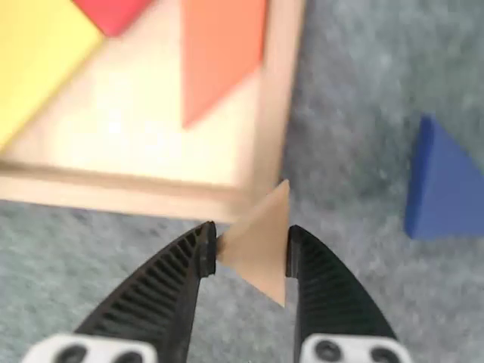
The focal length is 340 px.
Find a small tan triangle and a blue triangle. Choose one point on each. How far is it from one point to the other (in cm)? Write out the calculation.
Small tan triangle: pixel (257, 246), depth ~ 11.7 cm
Blue triangle: pixel (442, 189), depth ~ 12.9 cm
Difference across the image ~ 7.3 cm
Depth difference = 12.9 - 11.7 = 1.2 cm
Total distance = sqrt(difference across the image**2 + depth difference**2) = sqrt(7.3**2 + 1.2**2) = 7.4 cm
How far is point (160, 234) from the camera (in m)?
0.149
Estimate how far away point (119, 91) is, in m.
0.122
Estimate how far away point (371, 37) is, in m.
0.112
